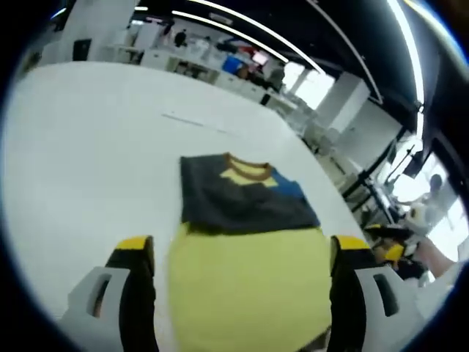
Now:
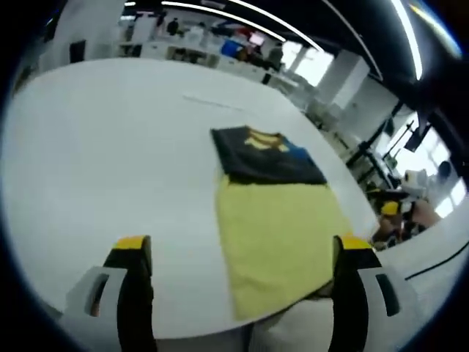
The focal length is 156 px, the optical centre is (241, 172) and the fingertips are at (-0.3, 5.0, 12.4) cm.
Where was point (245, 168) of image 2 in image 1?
[212, 213]
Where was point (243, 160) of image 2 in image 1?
[212, 202]
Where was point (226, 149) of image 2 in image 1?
[192, 187]
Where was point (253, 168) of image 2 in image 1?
[225, 212]
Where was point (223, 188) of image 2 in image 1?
[178, 239]
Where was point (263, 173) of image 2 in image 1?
[237, 219]
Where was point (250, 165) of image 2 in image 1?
[221, 208]
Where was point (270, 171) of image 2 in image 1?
[247, 216]
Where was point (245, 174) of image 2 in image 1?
[210, 222]
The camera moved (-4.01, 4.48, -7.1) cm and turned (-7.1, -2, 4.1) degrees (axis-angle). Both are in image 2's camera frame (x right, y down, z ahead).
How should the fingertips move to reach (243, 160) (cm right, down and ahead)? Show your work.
Match in image 1: (212, 202)
Lens distortion: small
Without the rotation = (212, 202) rotated by (7.1, 2, -4.1) degrees = (220, 184)
Disparity in y = 184 - 160 = 24 px
Pixels from centre = 184 - 172 = 12 px
Depth = (focal length · move down - pixels from centre · move ahead) / disparity = (156 · 4.48 - 12 · (-7.1)) / 24 = (698.88 - (-85.2)) / 24 = 784.08 / 24 = 32.7 cm
Right of the camera ≈ 0.5 cm
Down from the camera ≈ -2.3 cm
From the fingertips = (right, down, depth) - fingertips = (0.5, -2.3, 32.7) - (-0.3, 5.0, 12.4) = (0.8, -7.3, 20.3) cm
Would closing now pinch that exact spot? no
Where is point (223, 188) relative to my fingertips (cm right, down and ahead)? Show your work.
Match in image 1: (178, 239)
Lens distortion: too large to triangulate
Depth by eye ≈ 26.8 cm
Right of the camera ≈ -3.1 cm
Down from the camera ≈ 2.9 cm
From the fingertips = (right, down, depth) - fingertips = (-3.1, 2.9, 26.8) - (-0.3, 5.0, 12.4) = (-2.8, -2.1, 14.4) cm
Would closing now pinch that exact spot? no
